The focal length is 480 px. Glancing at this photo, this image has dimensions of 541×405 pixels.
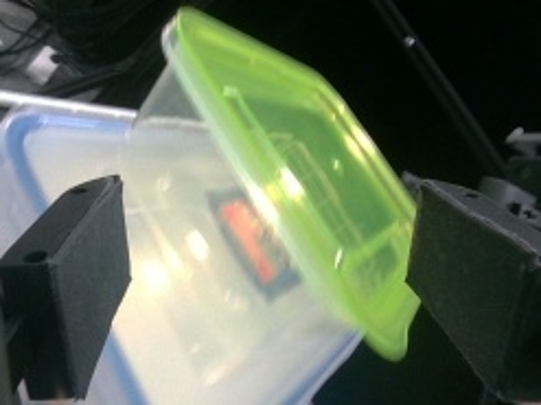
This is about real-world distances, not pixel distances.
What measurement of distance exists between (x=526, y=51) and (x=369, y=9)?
0.374m

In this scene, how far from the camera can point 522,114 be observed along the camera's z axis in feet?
3.715

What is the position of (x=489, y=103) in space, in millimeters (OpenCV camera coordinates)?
(508, -229, 1152)

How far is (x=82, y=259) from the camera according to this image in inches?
3.31

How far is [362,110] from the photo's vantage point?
1.234 metres

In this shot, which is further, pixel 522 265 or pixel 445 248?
pixel 445 248

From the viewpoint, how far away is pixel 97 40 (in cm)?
136.5

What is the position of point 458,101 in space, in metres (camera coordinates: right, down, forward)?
(0.436, -0.233, 1.147)

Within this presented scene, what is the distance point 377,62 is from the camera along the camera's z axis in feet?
3.996

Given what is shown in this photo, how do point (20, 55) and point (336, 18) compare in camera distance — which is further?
point (20, 55)

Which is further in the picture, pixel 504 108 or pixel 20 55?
pixel 20 55

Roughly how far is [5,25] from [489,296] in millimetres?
1913

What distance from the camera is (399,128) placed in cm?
120.4

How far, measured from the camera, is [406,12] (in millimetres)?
1205

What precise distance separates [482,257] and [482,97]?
3.890 feet

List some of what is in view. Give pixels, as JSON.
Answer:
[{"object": "blue-rimmed box", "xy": [9, 152]}, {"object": "green-lidded box", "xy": [290, 180]}]

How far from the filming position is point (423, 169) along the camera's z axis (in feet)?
3.907

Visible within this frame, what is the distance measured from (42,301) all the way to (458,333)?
3.12 inches
